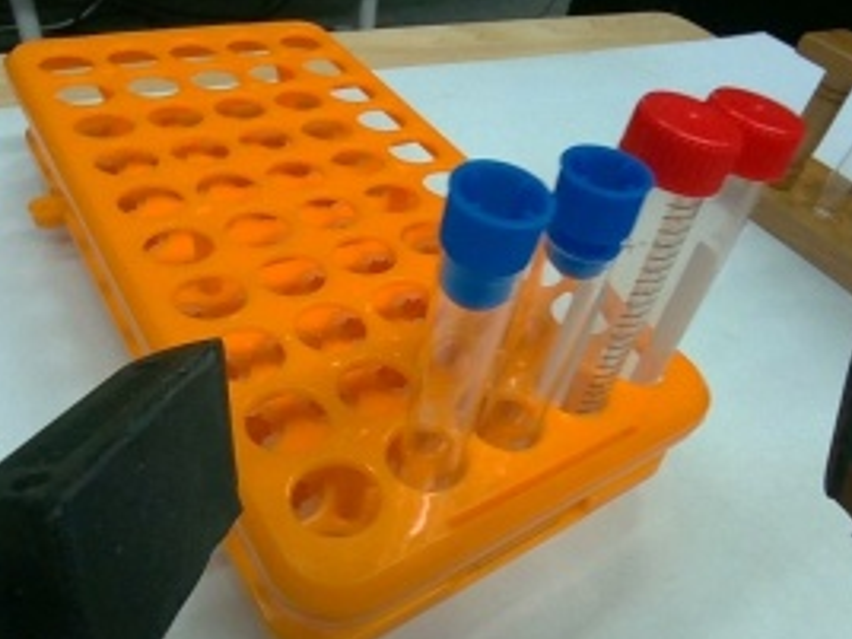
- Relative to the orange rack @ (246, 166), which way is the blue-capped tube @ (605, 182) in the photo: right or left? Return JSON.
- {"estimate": "right"}
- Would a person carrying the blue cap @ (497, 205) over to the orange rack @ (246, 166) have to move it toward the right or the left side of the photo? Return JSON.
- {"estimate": "left"}
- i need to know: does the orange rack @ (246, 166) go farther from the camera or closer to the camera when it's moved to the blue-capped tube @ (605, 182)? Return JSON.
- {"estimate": "closer"}
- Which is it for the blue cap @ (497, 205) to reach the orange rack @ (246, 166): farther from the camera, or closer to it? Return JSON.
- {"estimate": "farther"}
